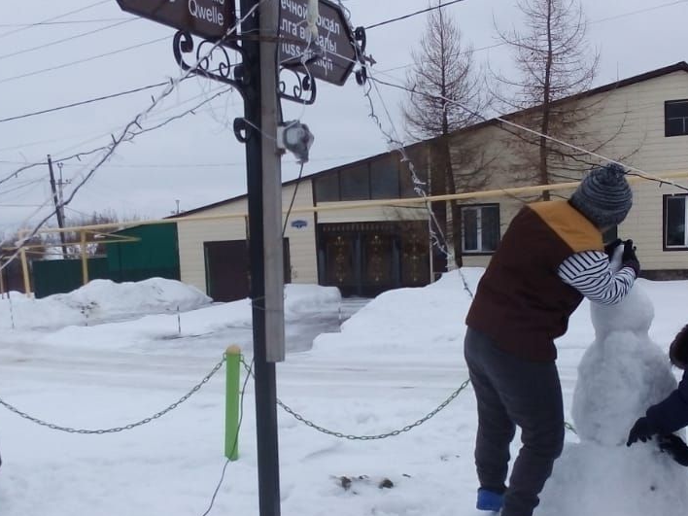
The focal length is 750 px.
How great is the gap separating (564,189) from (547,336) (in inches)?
577

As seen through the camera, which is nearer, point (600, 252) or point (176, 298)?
point (600, 252)

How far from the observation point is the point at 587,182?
11.8ft

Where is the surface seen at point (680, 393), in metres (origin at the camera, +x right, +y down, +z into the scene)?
(1.44, 0.58, 3.24)

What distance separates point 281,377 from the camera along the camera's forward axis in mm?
10428

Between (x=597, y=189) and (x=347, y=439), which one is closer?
(x=597, y=189)

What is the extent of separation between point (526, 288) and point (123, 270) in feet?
86.5

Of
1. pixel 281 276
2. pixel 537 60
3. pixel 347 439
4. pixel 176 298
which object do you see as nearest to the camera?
pixel 281 276

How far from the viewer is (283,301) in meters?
3.25

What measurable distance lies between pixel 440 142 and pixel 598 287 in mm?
17517

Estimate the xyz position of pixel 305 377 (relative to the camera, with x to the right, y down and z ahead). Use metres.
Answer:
(-0.54, 1.67, 10.40)

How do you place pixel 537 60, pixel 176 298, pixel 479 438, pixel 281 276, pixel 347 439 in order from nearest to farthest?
pixel 281 276 → pixel 479 438 → pixel 347 439 → pixel 537 60 → pixel 176 298

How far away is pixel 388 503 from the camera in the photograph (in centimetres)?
429

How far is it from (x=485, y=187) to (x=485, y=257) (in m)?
2.00

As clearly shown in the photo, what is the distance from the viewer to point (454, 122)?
822 inches

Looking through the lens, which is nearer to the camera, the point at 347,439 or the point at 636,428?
the point at 636,428

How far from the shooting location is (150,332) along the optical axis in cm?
1669

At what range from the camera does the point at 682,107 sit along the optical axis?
2017cm

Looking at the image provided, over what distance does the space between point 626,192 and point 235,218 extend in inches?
865

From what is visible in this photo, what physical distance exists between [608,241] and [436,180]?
57.5 ft

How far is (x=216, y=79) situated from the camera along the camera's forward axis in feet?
10.4

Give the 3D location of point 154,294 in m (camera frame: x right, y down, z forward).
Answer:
(-6.23, 1.22, 24.36)

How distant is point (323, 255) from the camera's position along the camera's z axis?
24041 mm
